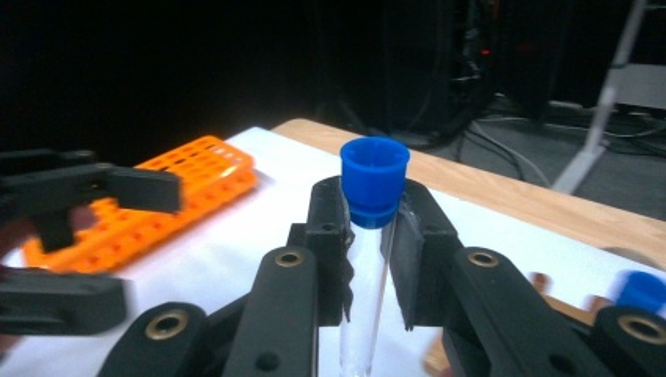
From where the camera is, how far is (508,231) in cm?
33.1

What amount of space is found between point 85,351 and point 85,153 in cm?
18.1

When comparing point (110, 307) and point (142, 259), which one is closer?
point (110, 307)

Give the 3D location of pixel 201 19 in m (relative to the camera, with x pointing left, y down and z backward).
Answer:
(0.395, -0.510, -1.027)

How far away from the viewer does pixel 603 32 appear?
5.174 feet

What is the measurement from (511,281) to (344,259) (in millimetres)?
35

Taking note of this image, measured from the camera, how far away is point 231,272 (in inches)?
13.24

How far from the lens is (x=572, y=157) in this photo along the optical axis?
1.488 meters

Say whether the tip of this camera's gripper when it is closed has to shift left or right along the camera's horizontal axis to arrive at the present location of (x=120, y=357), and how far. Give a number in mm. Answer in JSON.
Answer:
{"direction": "left", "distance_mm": 40}

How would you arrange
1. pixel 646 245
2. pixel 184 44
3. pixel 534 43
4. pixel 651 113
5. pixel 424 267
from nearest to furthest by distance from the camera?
pixel 424 267 < pixel 646 245 < pixel 184 44 < pixel 534 43 < pixel 651 113

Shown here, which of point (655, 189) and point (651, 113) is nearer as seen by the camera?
point (655, 189)

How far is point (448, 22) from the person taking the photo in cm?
134.9

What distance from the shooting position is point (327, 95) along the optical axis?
1581 mm

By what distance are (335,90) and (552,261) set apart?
4.574ft

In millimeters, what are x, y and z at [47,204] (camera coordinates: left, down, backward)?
(148, 9, -176)

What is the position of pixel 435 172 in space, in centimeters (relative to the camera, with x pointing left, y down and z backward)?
(-14.1, -2.2, -46.7)

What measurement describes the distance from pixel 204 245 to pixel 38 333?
0.255 metres

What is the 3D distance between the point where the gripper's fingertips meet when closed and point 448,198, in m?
0.298

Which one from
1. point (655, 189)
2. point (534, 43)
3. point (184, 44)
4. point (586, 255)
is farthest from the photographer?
point (534, 43)

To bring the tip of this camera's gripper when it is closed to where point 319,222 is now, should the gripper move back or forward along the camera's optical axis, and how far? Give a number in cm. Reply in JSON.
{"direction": "back", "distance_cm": 3.4}

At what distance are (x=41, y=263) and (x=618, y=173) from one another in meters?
1.757

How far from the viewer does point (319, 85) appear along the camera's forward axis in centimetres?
158.6

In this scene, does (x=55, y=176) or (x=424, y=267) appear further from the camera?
(x=55, y=176)

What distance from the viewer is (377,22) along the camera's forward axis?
4.547 feet

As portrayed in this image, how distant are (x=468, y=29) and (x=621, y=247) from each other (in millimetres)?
1750

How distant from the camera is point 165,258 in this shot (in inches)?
14.32

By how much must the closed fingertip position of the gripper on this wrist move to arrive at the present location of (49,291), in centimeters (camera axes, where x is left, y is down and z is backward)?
(10.6, 2.9, -0.4)
